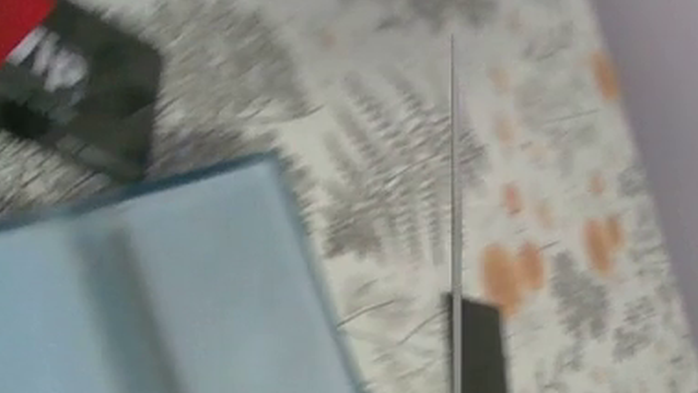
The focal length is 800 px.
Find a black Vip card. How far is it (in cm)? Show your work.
Pixel: (69, 95)
Opposite edges: (10, 55), (154, 116)
Apparent span = √((154 - 10)² + (116 - 55)²) = 156 px
Physical span ≈ 4.6 cm
Depth = focal length · physical span / apparent span = 800 · 4.6 / 156 = 23.6 cm
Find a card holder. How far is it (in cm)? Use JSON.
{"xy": [46, 386], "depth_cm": 19.0}
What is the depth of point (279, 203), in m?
0.262
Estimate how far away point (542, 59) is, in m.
0.554
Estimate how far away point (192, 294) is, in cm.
23.1
